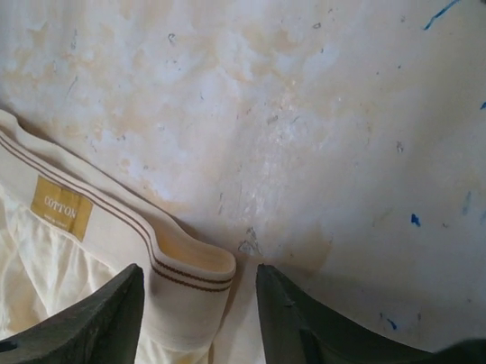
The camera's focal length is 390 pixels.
Measured sideways from the fingers, the position of the small gold label near (59, 204) is 86 mm left.
Looking down the gripper's axis, the fingertips are behind the small gold label near (59, 204) by 74 mm.
